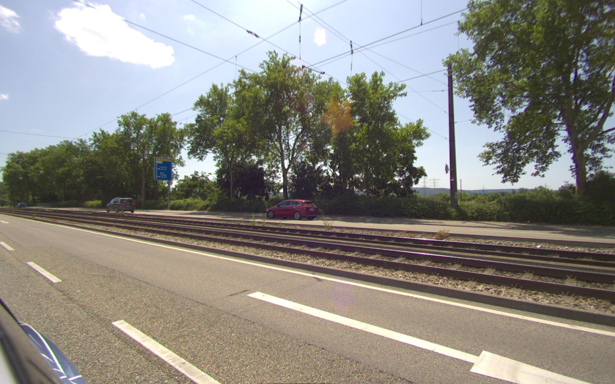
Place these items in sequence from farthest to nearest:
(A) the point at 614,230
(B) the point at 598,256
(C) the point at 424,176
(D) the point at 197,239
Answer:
(C) the point at 424,176 → (A) the point at 614,230 → (D) the point at 197,239 → (B) the point at 598,256

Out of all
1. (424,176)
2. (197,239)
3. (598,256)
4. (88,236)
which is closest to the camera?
(598,256)

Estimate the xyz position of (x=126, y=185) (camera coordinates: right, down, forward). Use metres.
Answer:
(-34.86, -1.11, 63.21)

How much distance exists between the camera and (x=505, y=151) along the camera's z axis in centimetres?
2304

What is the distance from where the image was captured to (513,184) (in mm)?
22060

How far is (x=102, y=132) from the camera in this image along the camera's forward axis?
52.7 m

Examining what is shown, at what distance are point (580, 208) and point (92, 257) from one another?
24.1m

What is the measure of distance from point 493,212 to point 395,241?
545 inches

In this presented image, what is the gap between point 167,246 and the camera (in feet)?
33.7

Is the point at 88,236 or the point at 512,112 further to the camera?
the point at 512,112

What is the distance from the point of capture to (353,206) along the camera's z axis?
28.3 meters

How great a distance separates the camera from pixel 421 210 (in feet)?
80.4

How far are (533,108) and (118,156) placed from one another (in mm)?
57726

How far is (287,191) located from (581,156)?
23803mm

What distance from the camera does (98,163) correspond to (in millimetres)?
63247

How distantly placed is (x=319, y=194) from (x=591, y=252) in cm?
2975

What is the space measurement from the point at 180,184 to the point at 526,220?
175ft

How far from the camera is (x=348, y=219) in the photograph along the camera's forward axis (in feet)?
82.0

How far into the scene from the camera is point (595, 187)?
62.5ft

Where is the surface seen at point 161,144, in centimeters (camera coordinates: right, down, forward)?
(-2463, -783, 5564)

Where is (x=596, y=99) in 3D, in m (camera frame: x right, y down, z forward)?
(15.98, -4.84, 17.40)

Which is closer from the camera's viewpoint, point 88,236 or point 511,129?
point 88,236

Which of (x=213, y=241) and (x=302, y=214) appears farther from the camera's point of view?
(x=302, y=214)
